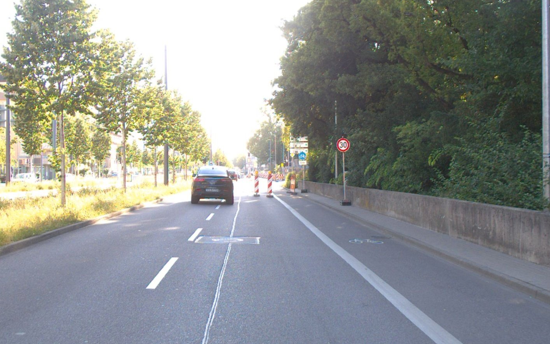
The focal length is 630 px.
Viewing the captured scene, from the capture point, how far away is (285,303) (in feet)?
24.6

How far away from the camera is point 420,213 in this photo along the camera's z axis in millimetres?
17417

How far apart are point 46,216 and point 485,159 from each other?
11.5 metres

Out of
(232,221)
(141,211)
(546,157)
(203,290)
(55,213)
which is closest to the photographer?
(203,290)

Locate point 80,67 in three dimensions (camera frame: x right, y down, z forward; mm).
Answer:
(-6003, -3053, 19122)

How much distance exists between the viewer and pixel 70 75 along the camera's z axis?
18673mm

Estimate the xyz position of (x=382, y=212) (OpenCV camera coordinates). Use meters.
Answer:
(3.77, 1.34, 22.22)

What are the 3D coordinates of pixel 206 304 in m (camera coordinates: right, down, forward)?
(-0.80, 1.48, 7.33)

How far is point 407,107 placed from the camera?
76.7 feet

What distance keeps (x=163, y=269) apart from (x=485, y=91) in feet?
28.5

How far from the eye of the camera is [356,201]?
2739cm

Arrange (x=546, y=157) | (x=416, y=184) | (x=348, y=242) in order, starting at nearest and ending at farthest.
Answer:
1. (x=546, y=157)
2. (x=348, y=242)
3. (x=416, y=184)

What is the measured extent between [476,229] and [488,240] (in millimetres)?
692

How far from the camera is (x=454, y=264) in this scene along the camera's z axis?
36.8ft

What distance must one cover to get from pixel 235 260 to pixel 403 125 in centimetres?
1426

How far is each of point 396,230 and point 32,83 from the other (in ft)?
39.0

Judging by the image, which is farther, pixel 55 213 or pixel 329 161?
pixel 329 161

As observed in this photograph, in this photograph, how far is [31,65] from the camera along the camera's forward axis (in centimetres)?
1929

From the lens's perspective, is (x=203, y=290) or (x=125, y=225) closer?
(x=203, y=290)

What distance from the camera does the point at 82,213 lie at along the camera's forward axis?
18.2 meters

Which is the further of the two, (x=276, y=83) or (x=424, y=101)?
(x=276, y=83)

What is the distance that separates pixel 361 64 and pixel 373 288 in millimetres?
20047

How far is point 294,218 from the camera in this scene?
21.4 meters
